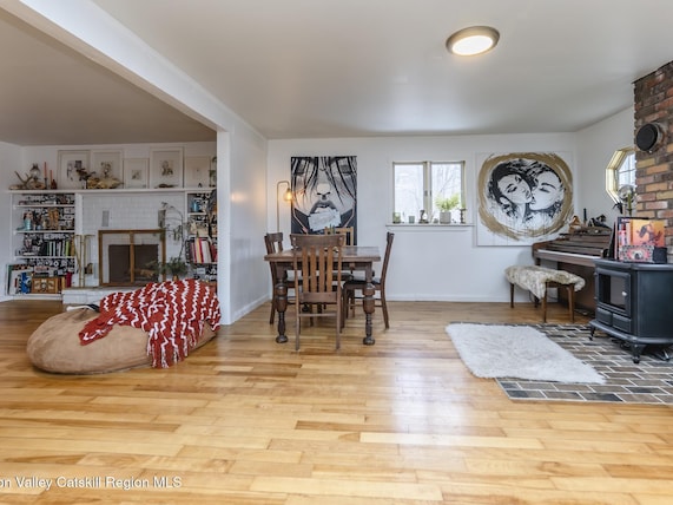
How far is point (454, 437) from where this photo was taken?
168cm

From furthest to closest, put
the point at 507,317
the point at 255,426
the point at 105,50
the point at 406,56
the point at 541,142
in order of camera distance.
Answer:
the point at 541,142 → the point at 507,317 → the point at 406,56 → the point at 105,50 → the point at 255,426

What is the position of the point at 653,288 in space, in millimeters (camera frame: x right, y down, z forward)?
(2289, 260, 2633)

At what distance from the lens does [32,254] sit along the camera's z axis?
555cm

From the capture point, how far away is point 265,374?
2467mm

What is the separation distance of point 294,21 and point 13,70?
8.05ft

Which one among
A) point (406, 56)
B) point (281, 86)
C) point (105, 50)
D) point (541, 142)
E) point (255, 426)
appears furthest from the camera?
point (541, 142)

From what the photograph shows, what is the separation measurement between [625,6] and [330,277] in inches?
100

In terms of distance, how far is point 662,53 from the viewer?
8.68 feet

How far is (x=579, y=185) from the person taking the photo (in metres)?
4.78

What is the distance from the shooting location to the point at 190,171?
548cm

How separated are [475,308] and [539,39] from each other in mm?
3013

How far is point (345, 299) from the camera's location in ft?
12.2

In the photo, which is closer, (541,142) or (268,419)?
(268,419)

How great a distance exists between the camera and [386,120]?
425 centimetres

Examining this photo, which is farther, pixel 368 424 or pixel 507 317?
pixel 507 317

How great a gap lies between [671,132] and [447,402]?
2694 millimetres

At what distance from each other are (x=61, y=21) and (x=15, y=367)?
7.61 feet

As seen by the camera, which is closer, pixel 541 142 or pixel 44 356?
pixel 44 356

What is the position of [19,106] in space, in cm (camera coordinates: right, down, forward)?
(-335, -154, 388)

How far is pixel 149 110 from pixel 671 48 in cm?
457

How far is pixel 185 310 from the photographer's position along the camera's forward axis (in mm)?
2979

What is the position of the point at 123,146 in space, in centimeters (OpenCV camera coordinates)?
(-324, -160, 558)
